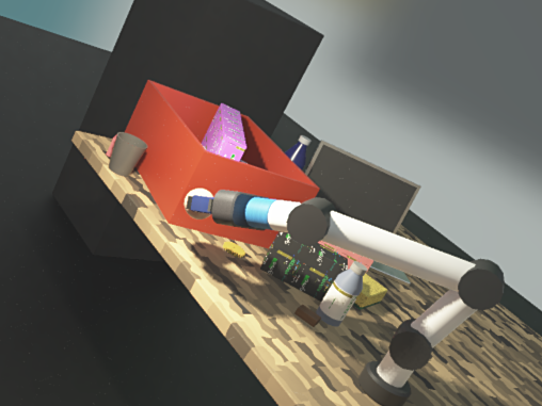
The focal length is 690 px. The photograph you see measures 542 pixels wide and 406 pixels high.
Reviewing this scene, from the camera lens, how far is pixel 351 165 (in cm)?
187.4

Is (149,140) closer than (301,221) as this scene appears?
No

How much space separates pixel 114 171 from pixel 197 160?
9.39 inches

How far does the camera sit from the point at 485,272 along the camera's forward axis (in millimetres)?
1076

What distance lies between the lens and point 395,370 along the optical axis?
3.795ft

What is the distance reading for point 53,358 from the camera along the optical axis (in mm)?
2123

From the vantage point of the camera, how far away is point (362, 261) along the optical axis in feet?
5.246

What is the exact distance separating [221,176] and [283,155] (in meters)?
0.287

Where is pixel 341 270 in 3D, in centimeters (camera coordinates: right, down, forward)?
(14.2, 13.5, 139.6)

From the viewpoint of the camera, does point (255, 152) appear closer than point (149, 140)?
No

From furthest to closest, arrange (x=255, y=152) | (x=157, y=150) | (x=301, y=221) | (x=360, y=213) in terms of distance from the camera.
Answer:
(x=360, y=213) → (x=255, y=152) → (x=157, y=150) → (x=301, y=221)

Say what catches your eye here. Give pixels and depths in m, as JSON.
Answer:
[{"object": "box", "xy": [303, 265], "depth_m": 1.403}, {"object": "cup", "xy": [126, 153], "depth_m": 1.469}, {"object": "bottle", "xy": [341, 294], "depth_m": 1.322}, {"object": "block", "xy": [307, 315], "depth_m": 1.298}]

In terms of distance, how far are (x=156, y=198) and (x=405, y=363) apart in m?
0.627

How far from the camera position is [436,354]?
4.839 feet

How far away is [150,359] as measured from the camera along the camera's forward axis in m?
2.376

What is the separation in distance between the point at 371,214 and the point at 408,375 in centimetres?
80.4

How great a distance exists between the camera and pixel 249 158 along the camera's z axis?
1.755 m

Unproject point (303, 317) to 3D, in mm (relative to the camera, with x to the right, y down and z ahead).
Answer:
(61, 214, 1302)
